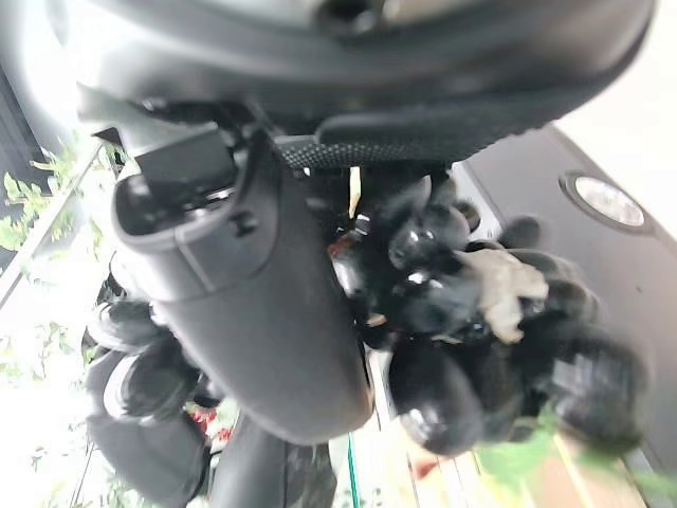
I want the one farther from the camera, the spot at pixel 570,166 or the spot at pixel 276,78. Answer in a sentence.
It would be the spot at pixel 570,166.

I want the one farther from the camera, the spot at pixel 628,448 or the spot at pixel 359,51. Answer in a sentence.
It would be the spot at pixel 628,448.

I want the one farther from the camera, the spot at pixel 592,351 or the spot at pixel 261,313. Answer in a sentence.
It would be the spot at pixel 592,351.

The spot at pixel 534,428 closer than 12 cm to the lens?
Yes

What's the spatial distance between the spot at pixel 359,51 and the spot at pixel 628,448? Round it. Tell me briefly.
Somewhere around 11 cm.

